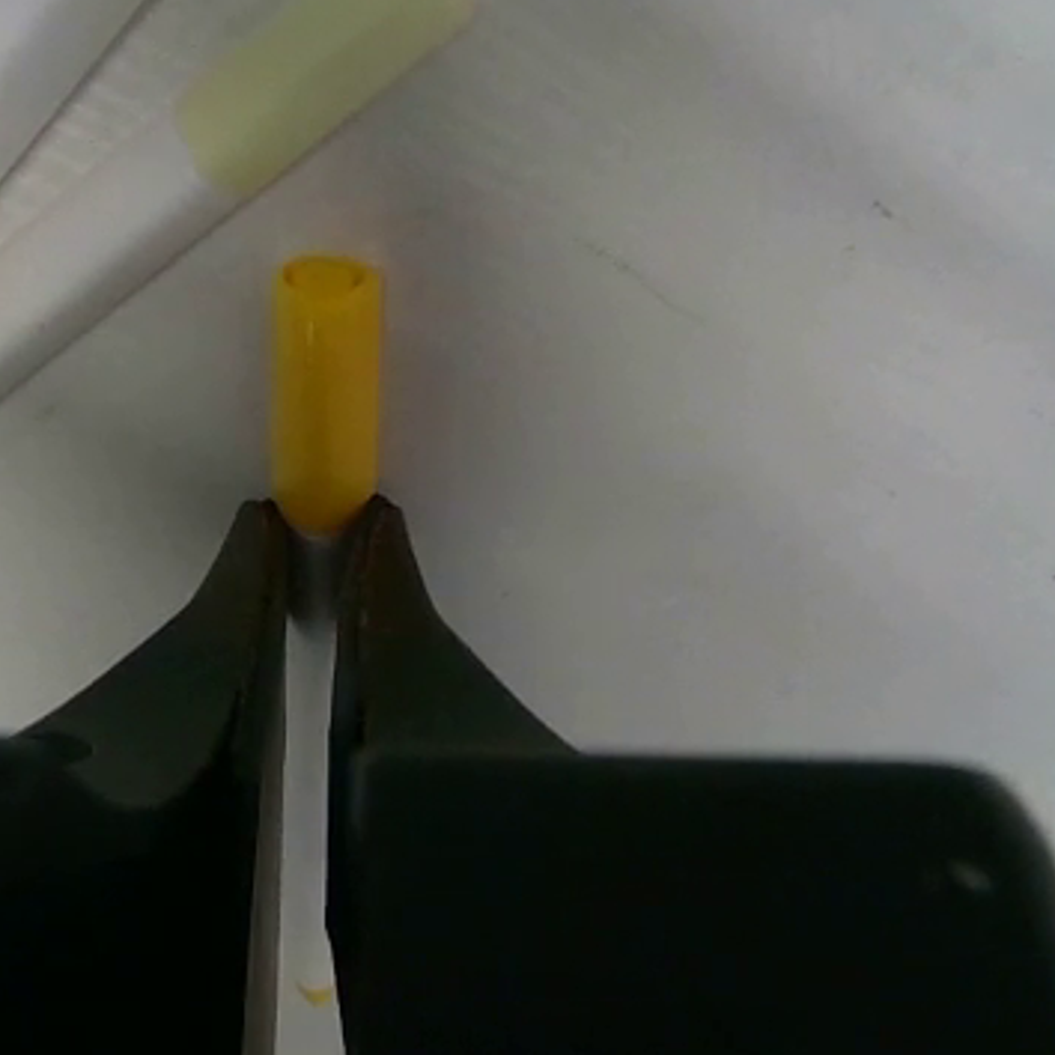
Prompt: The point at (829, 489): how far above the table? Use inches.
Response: 0

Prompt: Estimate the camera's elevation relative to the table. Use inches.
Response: 5

